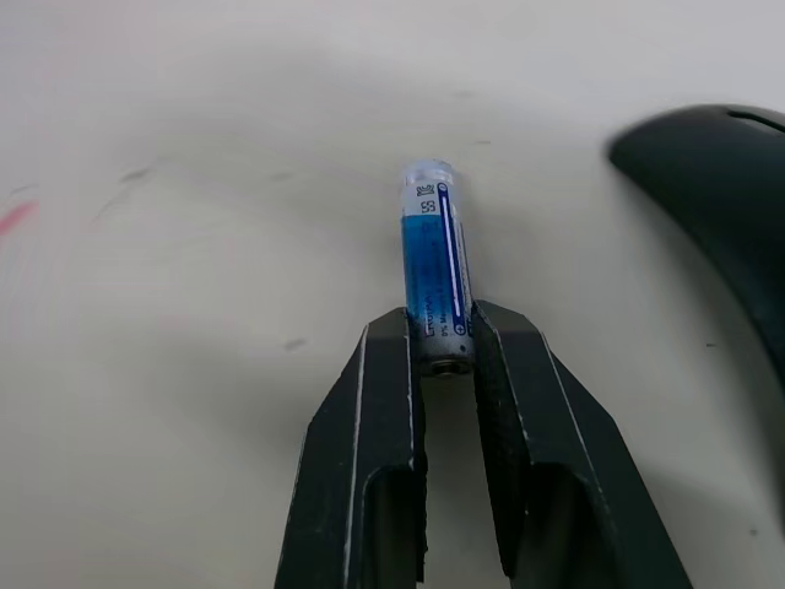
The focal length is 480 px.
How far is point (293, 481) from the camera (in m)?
0.088
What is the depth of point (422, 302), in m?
0.096
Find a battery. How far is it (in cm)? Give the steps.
Pixel: (433, 284)
Edges: (403, 269), (466, 264)
Size in the image = √((466 − 403)² + (269 − 264)²) = 63 px
Actual size ≈ 1.3 cm
Distance = focal length × actual size ÷ size in the image = 480 × 1.3 ÷ 63 = 9.9 cm
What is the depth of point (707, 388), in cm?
9.5
